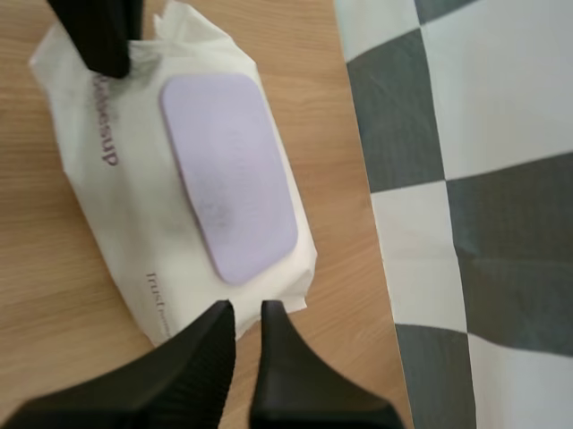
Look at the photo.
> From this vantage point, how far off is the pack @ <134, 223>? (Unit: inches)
6.9 inches
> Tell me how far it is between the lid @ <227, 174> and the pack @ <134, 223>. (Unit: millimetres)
54 millimetres
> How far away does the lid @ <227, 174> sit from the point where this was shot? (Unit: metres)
0.191 metres
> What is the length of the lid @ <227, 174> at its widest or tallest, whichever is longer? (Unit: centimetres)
11.5 centimetres
